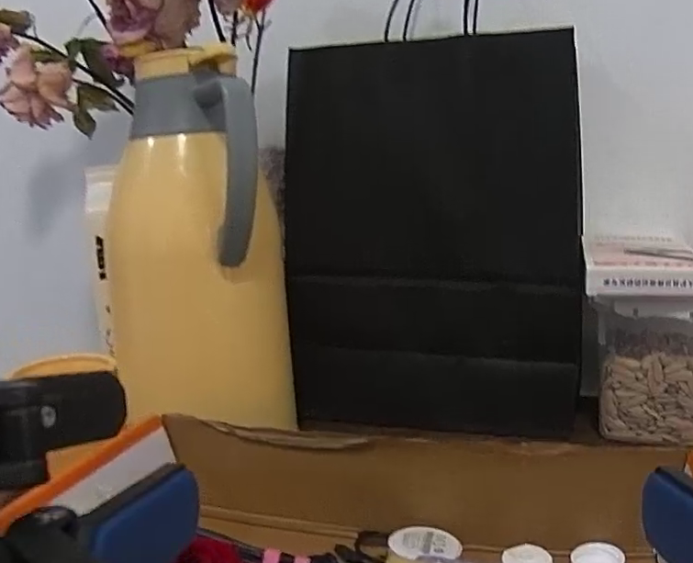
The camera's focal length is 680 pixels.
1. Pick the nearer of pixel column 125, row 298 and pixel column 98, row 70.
pixel column 125, row 298
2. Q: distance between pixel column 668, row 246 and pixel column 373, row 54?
11.8 in
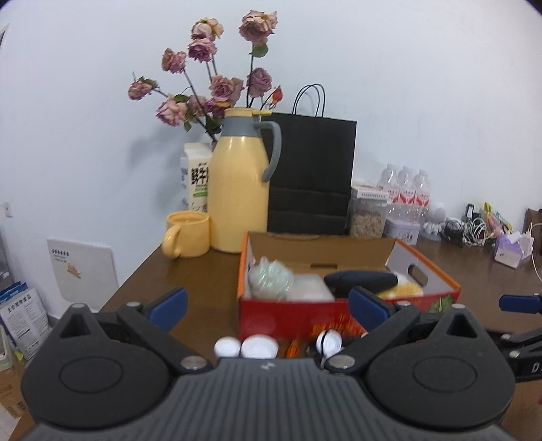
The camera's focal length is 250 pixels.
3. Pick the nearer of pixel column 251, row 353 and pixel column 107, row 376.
pixel column 107, row 376
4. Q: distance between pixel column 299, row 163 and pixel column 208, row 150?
9.4 in
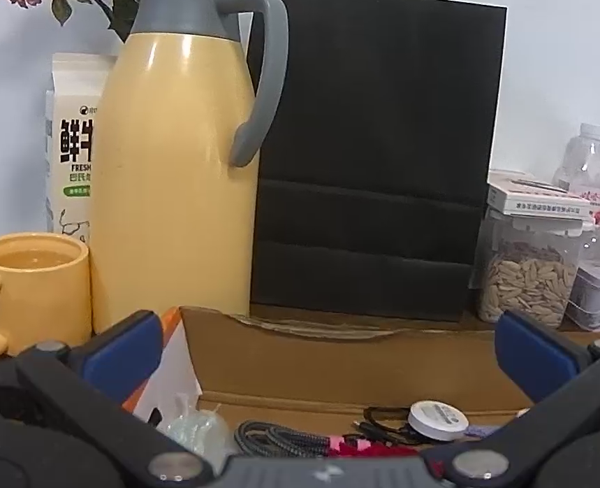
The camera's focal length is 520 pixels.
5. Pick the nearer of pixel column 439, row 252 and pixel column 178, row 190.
pixel column 178, row 190
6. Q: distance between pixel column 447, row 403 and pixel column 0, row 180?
25.0 in
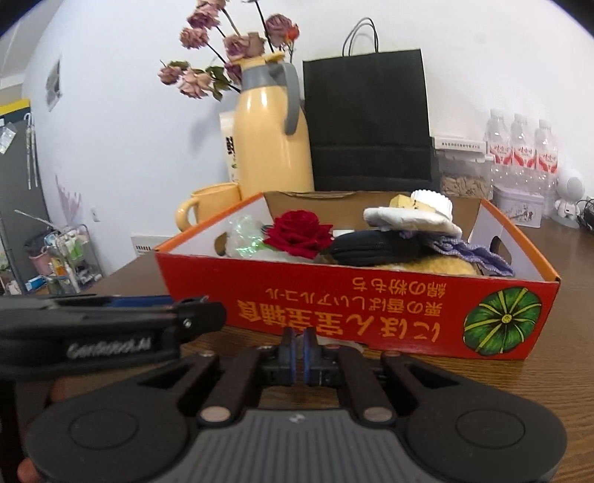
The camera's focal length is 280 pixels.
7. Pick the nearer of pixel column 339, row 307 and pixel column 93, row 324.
pixel column 93, row 324
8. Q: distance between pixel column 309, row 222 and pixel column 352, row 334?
3.9 in
